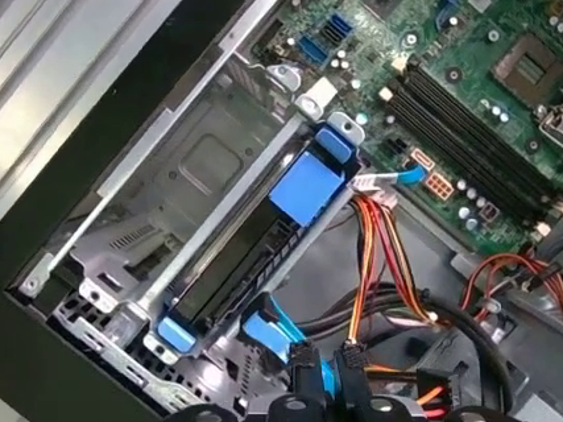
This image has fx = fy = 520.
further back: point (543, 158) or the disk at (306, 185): Point (543, 158).
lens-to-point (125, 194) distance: 38 cm.
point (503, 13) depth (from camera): 36 cm.
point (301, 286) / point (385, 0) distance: 21 cm.
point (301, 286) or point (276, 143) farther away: Point (301, 286).
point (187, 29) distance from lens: 20 cm.
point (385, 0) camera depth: 35 cm.
